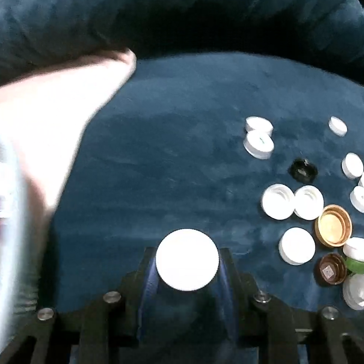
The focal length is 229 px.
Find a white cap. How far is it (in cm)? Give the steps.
Position in the image: (187, 260)
Opposite edges: (155, 260), (219, 260)
Apparent span = 219 - 155 = 64 px
Physical span ≈ 3.5 cm
Distance from the camera = focal length · physical span / apparent span = 229 · 3.5 / 64 = 12.5 cm
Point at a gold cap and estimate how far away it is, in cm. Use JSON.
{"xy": [333, 225], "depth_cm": 19.9}
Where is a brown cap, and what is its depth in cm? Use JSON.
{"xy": [332, 269], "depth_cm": 18.2}
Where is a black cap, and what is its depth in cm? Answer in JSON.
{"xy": [303, 169], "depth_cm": 22.8}
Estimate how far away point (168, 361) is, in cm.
14.0
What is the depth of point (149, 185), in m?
0.224
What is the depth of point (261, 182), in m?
0.234
